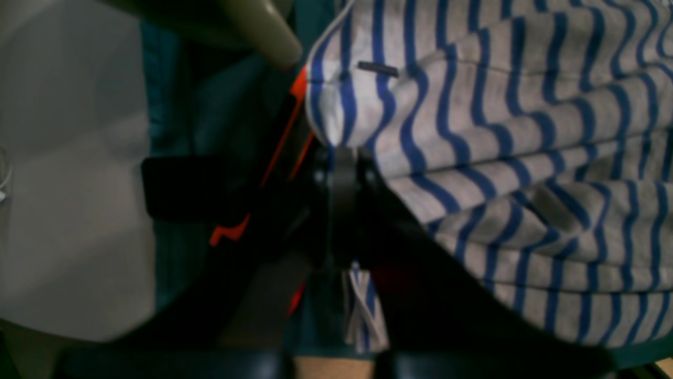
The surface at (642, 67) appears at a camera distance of 158 millimeters.
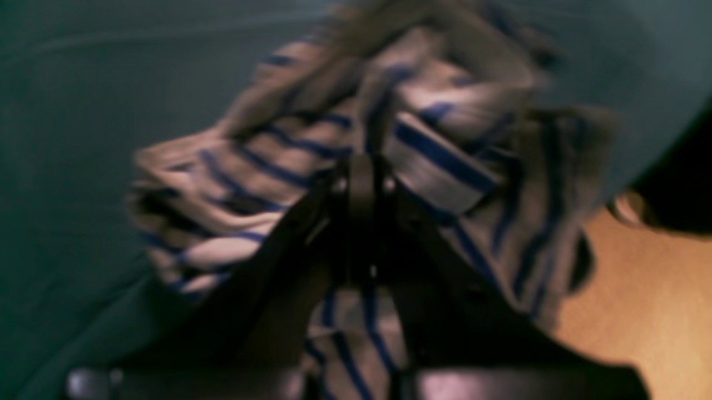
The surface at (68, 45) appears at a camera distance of 248 millimeters.
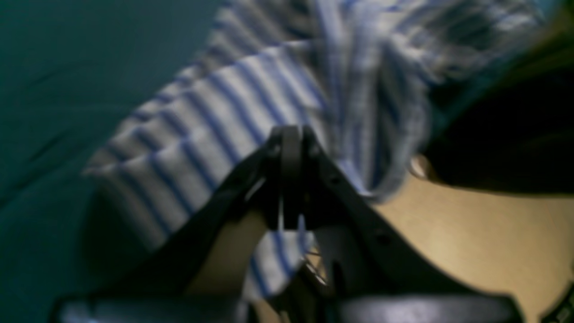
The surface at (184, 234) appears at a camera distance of 64 millimeters.
